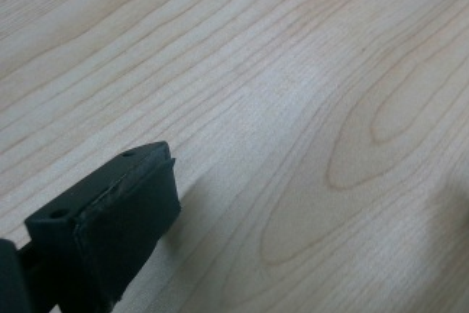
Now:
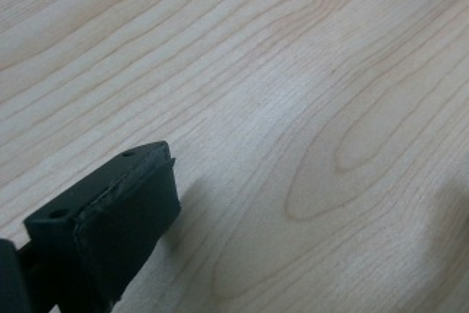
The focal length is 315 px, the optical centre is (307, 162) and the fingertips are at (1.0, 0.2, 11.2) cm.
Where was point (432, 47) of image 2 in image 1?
[456, 25]
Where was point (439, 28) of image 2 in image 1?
[463, 7]
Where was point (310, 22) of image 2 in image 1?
[338, 3]
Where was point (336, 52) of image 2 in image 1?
[365, 32]
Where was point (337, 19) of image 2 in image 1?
[364, 0]
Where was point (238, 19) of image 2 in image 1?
[267, 2]
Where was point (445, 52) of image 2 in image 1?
out of view
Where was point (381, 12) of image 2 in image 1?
out of view
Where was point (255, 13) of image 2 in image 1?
out of view
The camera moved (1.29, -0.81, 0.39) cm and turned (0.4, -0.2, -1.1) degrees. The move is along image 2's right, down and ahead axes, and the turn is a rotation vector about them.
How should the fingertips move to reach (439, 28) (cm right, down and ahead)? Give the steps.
Same point in image 1: (463, 7)
Lens distortion: small
With the camera's turn undone = (463, 7) rotated by (-0.4, 0.2, 1.1) degrees = (467, 12)
Shift in x = 467 − 439 = 28 px
Pixels from centre = 467 − 307 = 160 px
Depth = (focal length × move right − pixels from centre × move ahead) / shift = (315 × 1.29 − 160 × 0.39) / 28 = (406.35 − 62.4) / 28 = 343.95 / 28 = 12.3 cm
Right of the camera = (x − centre x) × depth / focal length = (439 − 307) × 12.3 / 315 = 5.2 cm
Down from the camera = (y − centre y) × depth / focal length = (28 − 162) × 12.3 / 315 = -5.2 cm
Offset = (right, down, depth) − fingertips = (5.2, -5.2, 12.3) − (1.0, 0.2, 11.2) = (4.2, -5.4, 1.1) cm
Would closing now pinch that exact spot? no
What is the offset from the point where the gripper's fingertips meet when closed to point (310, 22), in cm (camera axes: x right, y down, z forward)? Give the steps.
Same point in image 1: (338, 3)
Lens distortion: small
With the camera's turn undone = (338, 3) rotated by (-0.4, 0.2, 1.1) degrees = (342, 6)
Shift in x = 342 − 310 = 32 px
Pixels from centre = 342 − 307 = 35 px
Depth = (focal length × move right − pixels from centre × move ahead) / shift = (315 × 1.29 − 35 × 0.39) / 32 = (406.35 − 13.65) / 32 = 392.7 / 32 = 12.3 cm
Right of the camera = (x − centre x) × depth / focal length = (310 − 307) × 12.3 / 315 = 0.1 cm
Down from the camera = (y − centre y) × depth / focal length = (22 − 162) × 12.3 / 315 = -5.5 cm
Offset = (right, down, depth) − fingertips = (0.1, -5.5, 12.3) − (1.0, 0.2, 11.2) = (-0.9, -5.7, 1.1) cm
Would closing now pinch that exact spot? no
